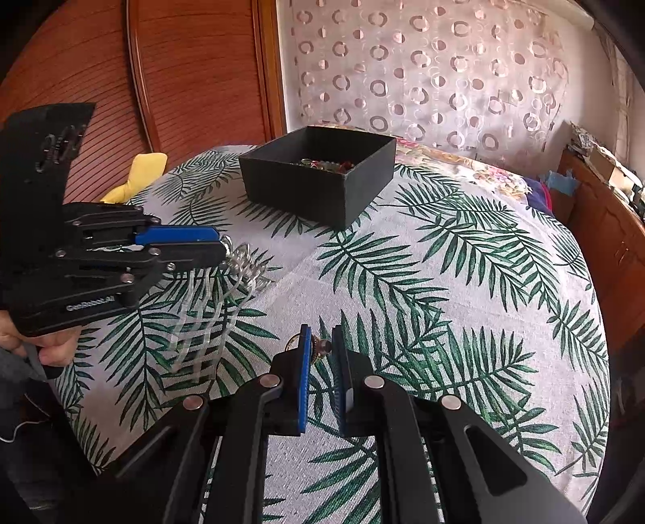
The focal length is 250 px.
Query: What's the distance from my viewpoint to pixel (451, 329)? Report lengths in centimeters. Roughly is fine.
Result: Approx. 15 centimeters
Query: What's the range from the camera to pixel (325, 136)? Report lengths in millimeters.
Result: Approx. 290 millimeters
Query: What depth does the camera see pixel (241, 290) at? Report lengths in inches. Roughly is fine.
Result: Approx. 7 inches
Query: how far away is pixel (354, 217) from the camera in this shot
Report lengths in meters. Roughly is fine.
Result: Approx. 0.22 meters
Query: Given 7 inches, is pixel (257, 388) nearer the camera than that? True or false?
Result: True
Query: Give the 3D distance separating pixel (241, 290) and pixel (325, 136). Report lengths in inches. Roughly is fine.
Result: Approx. 9 inches
